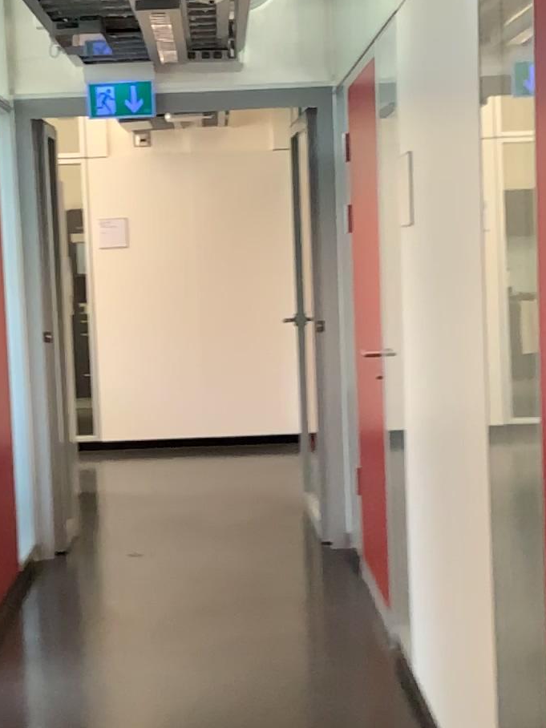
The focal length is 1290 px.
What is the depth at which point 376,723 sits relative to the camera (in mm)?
3884

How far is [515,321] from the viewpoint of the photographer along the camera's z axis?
266cm

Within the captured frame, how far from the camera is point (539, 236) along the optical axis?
91.2 inches

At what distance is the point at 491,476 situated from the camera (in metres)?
2.81

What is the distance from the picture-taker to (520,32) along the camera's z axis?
243cm
